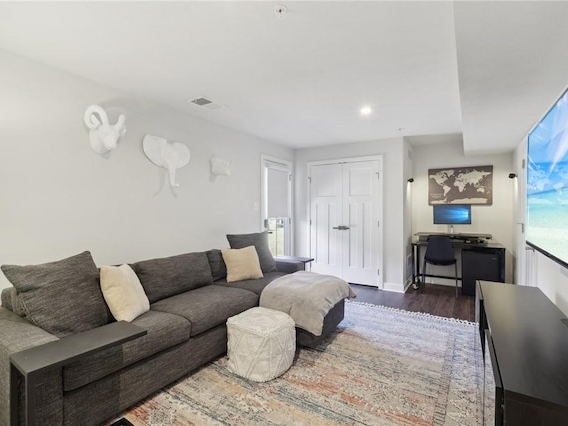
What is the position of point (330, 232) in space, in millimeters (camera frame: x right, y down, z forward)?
(829, 347, 5265)

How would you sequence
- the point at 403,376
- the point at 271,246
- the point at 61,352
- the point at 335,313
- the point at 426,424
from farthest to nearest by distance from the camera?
the point at 271,246 → the point at 335,313 → the point at 403,376 → the point at 426,424 → the point at 61,352

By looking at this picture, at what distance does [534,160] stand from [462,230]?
3037mm

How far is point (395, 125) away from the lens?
3.92m

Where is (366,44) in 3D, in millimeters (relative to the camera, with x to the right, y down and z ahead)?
(545, -1110, 1949)

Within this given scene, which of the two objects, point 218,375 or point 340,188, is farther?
point 340,188

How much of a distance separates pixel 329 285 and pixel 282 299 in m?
0.51

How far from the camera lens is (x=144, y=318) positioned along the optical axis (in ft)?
7.12

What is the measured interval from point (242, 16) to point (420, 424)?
260cm

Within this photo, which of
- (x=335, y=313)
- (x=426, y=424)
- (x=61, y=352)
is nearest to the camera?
(x=61, y=352)

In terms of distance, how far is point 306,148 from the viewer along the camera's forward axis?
5.46 metres

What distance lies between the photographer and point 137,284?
93.1 inches

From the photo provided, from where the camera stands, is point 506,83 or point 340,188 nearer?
point 506,83

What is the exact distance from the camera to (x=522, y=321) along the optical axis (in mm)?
1745

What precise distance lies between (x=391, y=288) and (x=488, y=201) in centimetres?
215

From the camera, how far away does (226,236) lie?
3.85 meters

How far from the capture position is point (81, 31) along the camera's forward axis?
1.87 meters

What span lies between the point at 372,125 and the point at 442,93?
1.20 meters

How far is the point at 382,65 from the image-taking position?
224cm

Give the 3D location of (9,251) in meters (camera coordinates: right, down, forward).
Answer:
(-1.95, 0.27, 2.13)

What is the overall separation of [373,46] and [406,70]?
50 cm

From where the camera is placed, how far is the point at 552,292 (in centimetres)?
222

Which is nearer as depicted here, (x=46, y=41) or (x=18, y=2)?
(x=18, y=2)
